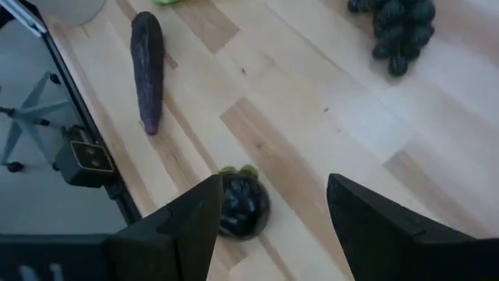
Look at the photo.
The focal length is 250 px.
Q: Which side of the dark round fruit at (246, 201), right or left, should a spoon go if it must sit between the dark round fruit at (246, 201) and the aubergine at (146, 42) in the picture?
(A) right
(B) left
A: (B)
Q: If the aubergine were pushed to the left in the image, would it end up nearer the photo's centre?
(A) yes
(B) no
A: (B)
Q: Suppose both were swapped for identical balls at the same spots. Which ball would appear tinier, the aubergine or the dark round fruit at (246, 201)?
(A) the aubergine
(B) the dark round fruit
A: (A)
